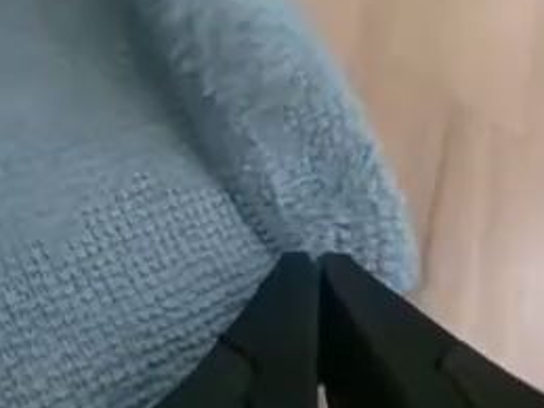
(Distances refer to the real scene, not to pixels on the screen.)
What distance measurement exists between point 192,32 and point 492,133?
0.239 ft

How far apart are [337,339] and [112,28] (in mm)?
62

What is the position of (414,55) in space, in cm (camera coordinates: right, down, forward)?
(3.0, -3.2, 14.4)

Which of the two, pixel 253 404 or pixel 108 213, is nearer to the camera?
pixel 253 404

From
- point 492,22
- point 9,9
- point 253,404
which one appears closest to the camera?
point 253,404

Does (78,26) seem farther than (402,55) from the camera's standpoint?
No

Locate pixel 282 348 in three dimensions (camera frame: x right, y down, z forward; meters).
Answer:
(0.001, 0.015, 0.073)

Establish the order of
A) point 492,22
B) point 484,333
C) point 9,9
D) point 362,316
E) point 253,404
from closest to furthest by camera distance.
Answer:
1. point 253,404
2. point 362,316
3. point 9,9
4. point 484,333
5. point 492,22

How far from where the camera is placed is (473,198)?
0.140 meters

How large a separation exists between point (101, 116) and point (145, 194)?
14 millimetres

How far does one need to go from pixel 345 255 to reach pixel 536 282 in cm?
5.6

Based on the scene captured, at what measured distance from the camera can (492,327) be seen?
0.132m

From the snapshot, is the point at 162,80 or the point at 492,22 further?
the point at 492,22

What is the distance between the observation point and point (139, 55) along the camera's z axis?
0.112 metres

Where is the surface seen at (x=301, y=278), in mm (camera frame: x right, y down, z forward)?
(4, 10, 96)

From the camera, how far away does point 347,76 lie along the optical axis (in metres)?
0.132

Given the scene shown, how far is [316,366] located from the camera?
0.232 ft

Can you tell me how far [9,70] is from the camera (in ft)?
0.330

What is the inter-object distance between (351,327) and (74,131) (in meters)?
0.052

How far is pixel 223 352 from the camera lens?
72 mm

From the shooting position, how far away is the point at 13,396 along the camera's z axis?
89mm

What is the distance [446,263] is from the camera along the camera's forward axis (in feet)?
0.430

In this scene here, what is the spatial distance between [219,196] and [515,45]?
0.300 ft
